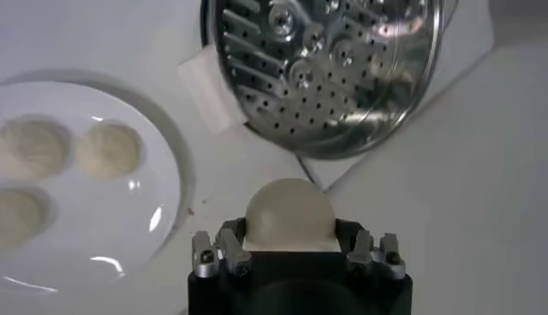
the spot at <8, 207> to the spot at <348, 26> dist (centimetres)	53.7
camera-to-spot at <126, 139> distance (centimetres)	43.7
lens-to-spot at <306, 155> distance (centimetres)	39.9
depth reading for the spot at <348, 26> (centimetres)	38.1
camera-nearest of the spot at <164, 139> and the spot at <385, 22>	spot at <385, 22>
depth of the spot at <69, 133> (centimetres)	41.2
